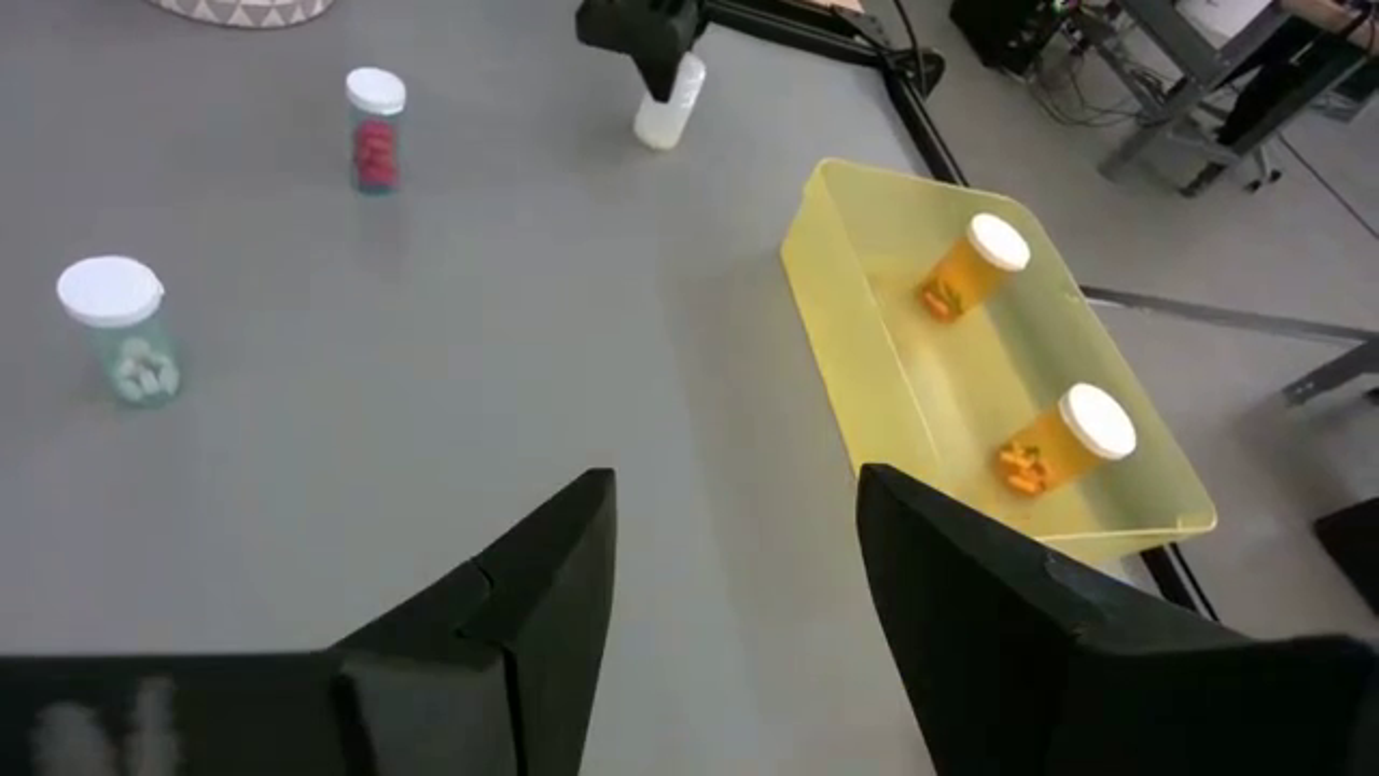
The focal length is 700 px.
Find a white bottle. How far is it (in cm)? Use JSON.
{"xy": [658, 126], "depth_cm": 46.2}
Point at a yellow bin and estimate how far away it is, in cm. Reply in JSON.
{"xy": [940, 386], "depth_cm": 45.4}
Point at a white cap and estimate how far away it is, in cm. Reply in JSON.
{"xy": [108, 283], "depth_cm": 22.7}
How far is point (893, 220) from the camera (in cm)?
46.4
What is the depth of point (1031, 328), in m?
0.492
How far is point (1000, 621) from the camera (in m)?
0.071
